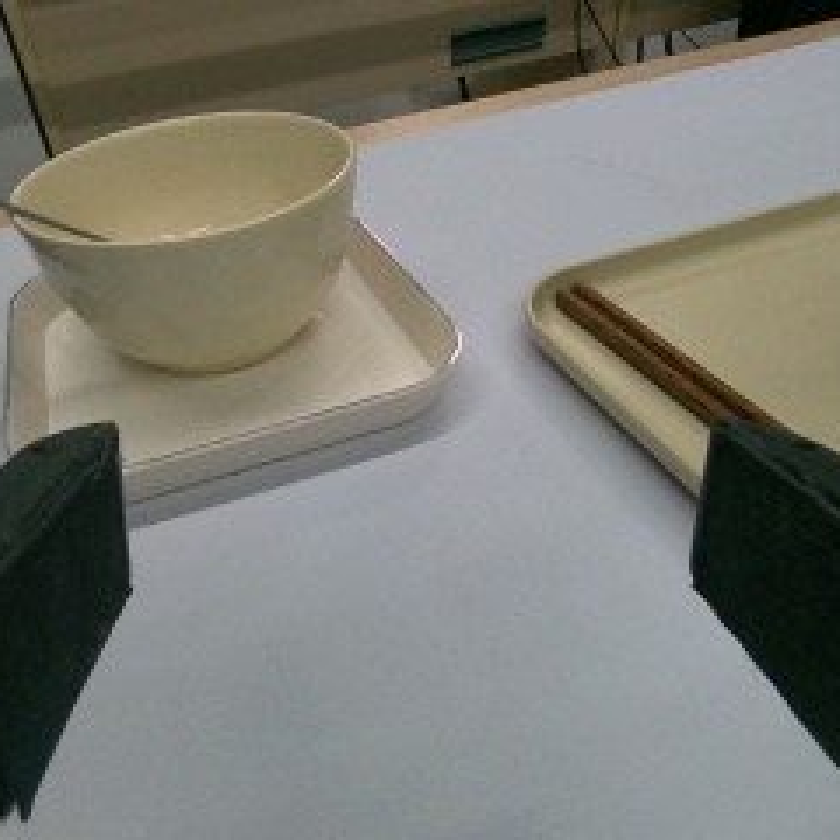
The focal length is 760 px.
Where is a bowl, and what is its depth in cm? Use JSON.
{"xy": [211, 194], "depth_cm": 31.7}
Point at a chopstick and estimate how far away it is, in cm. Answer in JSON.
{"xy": [638, 341], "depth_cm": 25.9}
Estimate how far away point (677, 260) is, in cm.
30.1
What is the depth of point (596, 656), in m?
0.17
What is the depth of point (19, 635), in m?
0.07
